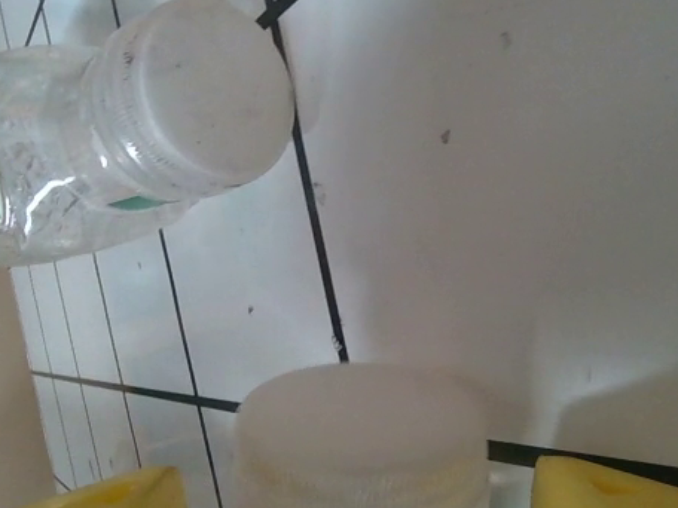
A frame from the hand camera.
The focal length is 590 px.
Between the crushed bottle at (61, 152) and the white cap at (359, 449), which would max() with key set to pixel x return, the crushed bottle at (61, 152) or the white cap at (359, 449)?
the white cap
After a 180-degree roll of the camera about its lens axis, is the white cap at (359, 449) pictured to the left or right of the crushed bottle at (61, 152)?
left
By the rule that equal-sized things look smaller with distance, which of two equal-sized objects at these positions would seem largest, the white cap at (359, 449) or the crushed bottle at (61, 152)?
the white cap
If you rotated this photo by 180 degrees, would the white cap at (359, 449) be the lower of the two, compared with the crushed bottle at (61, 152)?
no
